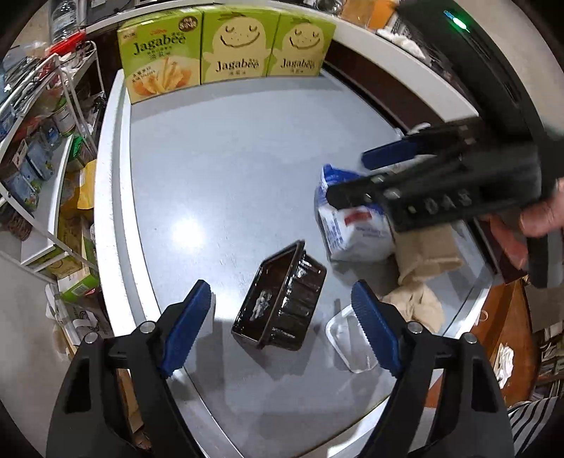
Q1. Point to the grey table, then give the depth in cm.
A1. (229,159), 18.4 centimeters

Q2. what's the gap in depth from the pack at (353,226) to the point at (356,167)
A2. 6.9 centimeters

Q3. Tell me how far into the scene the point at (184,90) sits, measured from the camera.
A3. 22.9 centimeters

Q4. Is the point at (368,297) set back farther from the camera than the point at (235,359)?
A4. no

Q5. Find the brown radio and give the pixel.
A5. not visible

